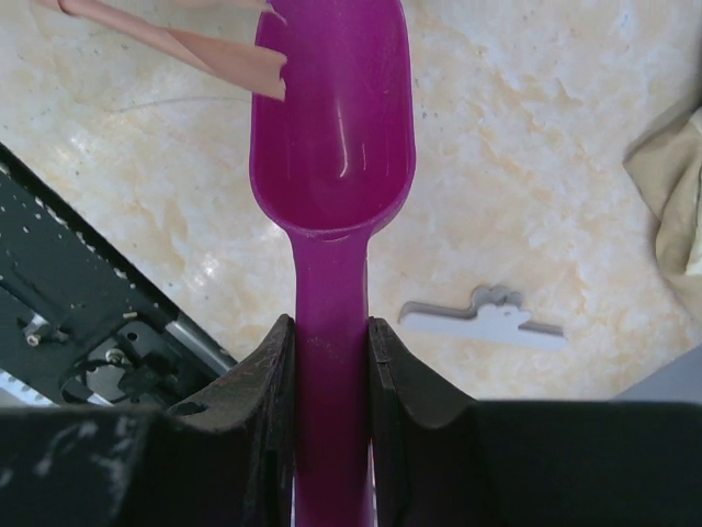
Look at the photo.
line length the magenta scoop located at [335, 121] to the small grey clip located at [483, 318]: 22.1 centimetres
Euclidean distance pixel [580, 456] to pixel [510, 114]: 29.4 centimetres
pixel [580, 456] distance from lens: 3.2 centimetres
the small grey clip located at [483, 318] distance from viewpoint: 33.5 centimetres
